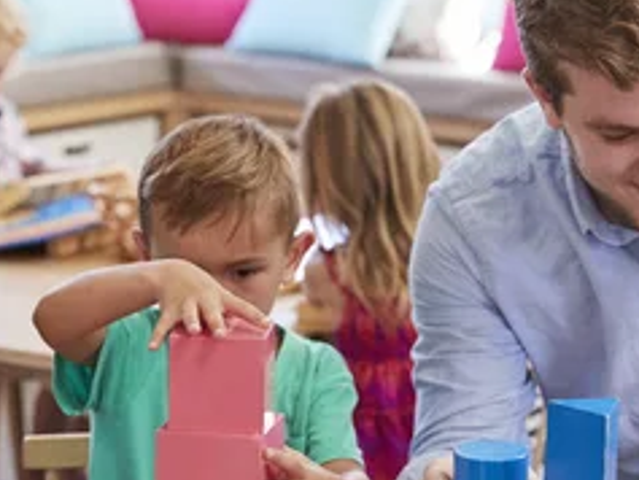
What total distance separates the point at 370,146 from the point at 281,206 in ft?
2.55

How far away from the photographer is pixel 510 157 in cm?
226

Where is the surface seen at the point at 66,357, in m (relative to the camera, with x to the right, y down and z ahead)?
(-0.26, 0.12, 2.30)

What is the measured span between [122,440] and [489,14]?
14.0 ft

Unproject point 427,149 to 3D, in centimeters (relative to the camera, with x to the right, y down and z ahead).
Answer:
(15, -13, 321)

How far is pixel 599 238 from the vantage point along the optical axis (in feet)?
7.25

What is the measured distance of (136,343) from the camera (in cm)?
233

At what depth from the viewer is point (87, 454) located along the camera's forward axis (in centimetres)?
243

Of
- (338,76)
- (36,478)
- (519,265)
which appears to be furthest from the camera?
(338,76)

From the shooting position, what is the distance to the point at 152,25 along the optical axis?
6806 mm

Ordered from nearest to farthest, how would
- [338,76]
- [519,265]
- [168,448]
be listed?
1. [168,448]
2. [519,265]
3. [338,76]

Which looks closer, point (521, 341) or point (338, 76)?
point (521, 341)

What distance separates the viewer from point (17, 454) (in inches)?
161

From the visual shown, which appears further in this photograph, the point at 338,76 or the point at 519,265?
the point at 338,76

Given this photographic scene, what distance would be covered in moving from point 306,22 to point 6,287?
10.2 feet

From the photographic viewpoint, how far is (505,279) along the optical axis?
7.36ft

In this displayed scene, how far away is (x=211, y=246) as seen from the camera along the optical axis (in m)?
2.34

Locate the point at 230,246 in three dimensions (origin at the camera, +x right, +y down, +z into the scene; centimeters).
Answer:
(-9, 1, 235)

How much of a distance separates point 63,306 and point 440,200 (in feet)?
1.30

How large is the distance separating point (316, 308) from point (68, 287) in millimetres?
1073

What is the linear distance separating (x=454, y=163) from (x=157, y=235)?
0.32 m

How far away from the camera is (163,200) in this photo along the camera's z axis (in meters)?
2.36

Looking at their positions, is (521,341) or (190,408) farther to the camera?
(521,341)
